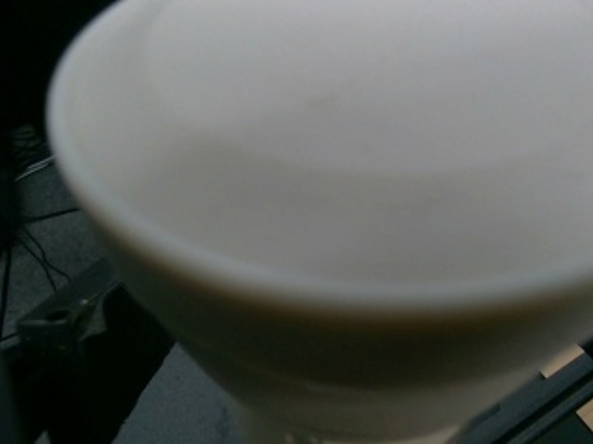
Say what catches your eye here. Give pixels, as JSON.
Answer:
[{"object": "blurred white lid", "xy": [380, 158]}]

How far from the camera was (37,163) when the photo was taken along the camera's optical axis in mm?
2143

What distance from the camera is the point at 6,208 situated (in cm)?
184.8

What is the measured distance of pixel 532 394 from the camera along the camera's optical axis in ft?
1.31

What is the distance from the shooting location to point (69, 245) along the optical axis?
1.79m

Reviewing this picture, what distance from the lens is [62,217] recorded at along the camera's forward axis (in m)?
1.90

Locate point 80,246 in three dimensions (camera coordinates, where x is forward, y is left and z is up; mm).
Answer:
(1783, 916, -107)

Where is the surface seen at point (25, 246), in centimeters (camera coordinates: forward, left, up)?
(179.9, 115.3, -10.7)

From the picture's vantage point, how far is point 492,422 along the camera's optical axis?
0.39 metres

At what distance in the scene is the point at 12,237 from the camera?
6.023 feet

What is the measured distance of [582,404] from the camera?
1.279 feet
